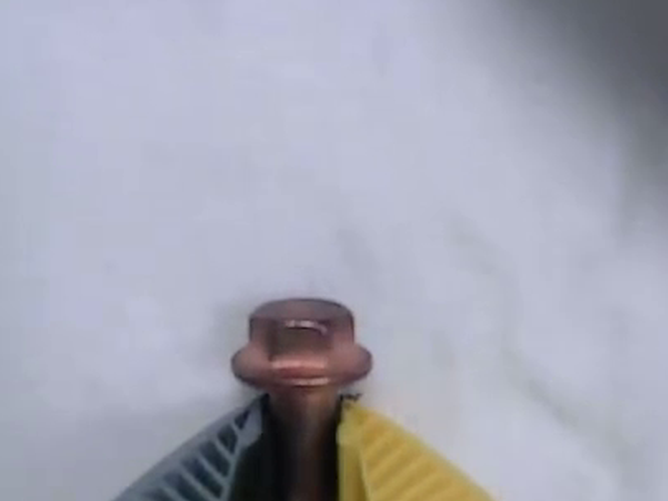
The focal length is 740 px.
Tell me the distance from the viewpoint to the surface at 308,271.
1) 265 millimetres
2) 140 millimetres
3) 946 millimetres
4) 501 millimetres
2) 140 millimetres

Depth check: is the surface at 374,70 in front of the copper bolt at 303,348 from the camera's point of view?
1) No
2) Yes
1) No

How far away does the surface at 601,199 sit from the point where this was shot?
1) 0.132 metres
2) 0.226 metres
1) 0.132 metres

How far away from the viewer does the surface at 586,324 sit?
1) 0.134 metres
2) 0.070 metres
1) 0.134 metres

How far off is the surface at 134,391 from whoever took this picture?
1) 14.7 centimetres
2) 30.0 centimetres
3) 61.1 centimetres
1) 14.7 centimetres

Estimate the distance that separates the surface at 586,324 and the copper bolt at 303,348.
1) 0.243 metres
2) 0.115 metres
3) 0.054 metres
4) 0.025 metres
3) 0.054 metres

